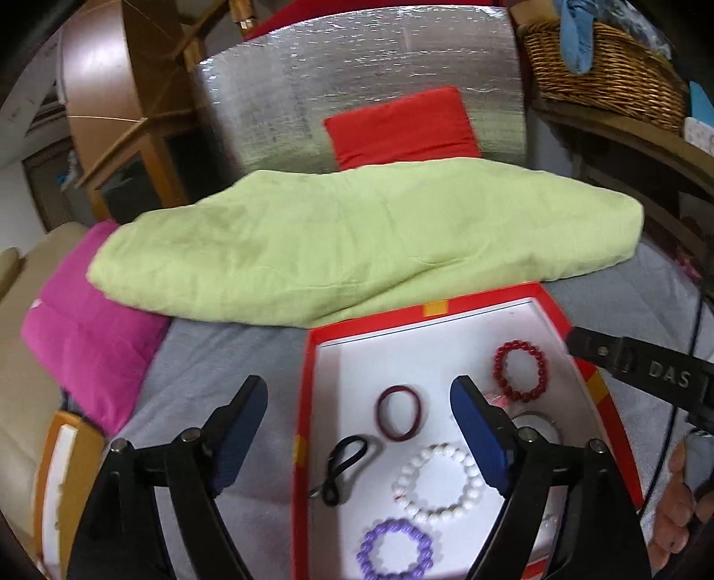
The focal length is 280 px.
Along the camera's viewing axis, how much farther is the folded light green blanket at column 357, row 241 than the red-rimmed tray at column 308, row 383?
A: 0.033 m B: 0.057 m
B
Can you measure the red cushion at column 401, row 127 to the red-rimmed tray at column 308, row 383?
A: 1.773 m B: 0.696 m C: 1.111 m
B
Estimate the distance between the camera and the silver foil panel at column 267, row 103.
A: 0.081 m B: 0.162 m C: 0.320 m D: 0.635 m
D
Is pixel column 191, row 273 less than 0.5 m out from the lens?
A: Yes B: No
A
Quick one: depth of the red cushion at column 401, row 127?
A: 1.371 m B: 0.424 m C: 0.927 m D: 0.626 m
D
Depth reading at pixel column 319, row 341?
A: 0.303 m B: 0.586 m
A
